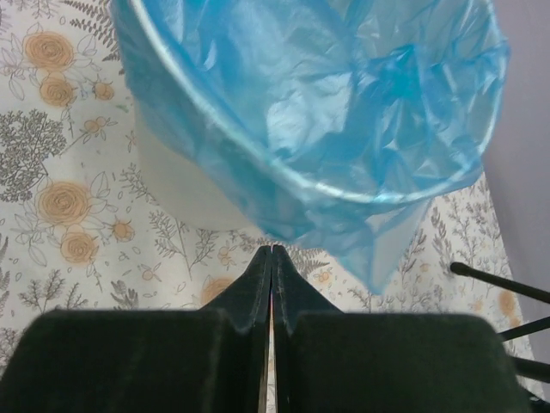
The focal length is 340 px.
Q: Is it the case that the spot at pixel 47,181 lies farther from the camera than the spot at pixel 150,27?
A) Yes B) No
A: A
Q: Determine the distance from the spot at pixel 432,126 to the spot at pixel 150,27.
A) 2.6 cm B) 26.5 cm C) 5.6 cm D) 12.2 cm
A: D
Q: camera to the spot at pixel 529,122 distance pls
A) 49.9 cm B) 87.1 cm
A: A
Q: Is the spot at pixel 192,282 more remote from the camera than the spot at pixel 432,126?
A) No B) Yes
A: B
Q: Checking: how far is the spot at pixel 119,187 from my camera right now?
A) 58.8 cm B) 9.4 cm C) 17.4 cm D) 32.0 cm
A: D
